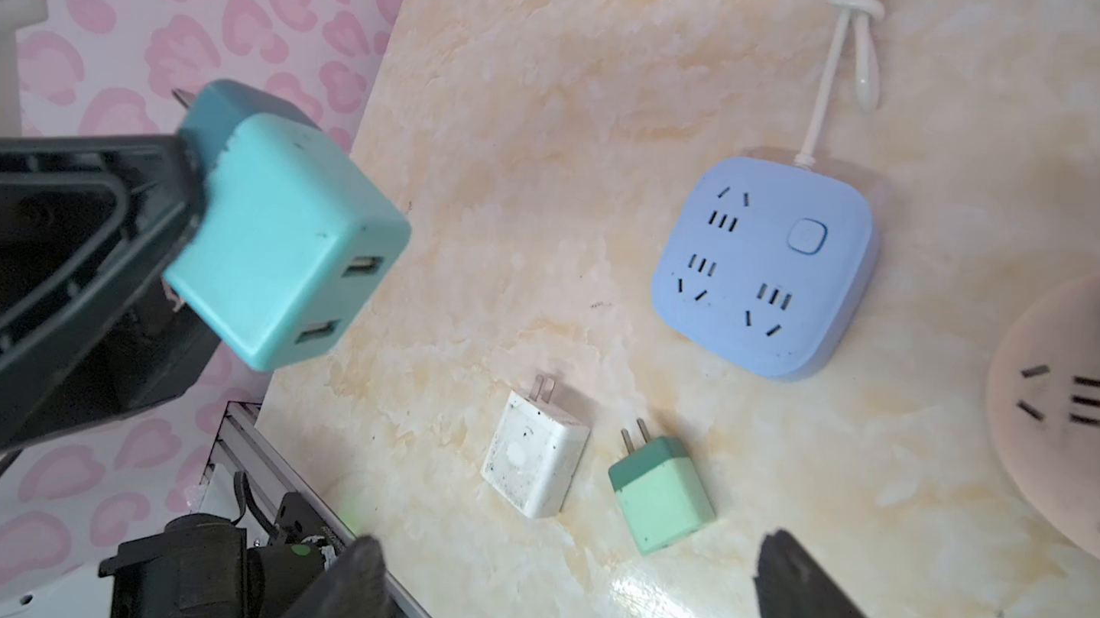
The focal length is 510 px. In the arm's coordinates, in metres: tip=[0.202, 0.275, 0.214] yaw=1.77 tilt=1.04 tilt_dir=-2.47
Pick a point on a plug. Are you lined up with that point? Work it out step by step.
Plug: at (655, 478)
Going straight down, the gripper lands at: (825, 530)
Error right in the image ≈ -0.072 m
Error up in the image ≈ 0.023 m
Image right, in the arm's axes = (cos(yaw), sin(yaw)) = (cos(1.77), sin(1.77)) = (-0.198, 0.980)
Image up, in the arm's axes = (-sin(yaw), cos(yaw)) = (-0.980, -0.198)
Move = error right × image right + error up × image up = -0.072 × (-0.198, 0.980) + 0.023 × (-0.980, -0.198) = (-0.008, -0.075) m
Goal = tip + move = (0.202, 0.275) + (-0.008, -0.075) = (0.194, 0.200) m
Length of the move = √((-0.008)² + (-0.075)²) = 0.075 m
Lined up (within 0.02 m)? 0.075 ≥ 0.02, so no
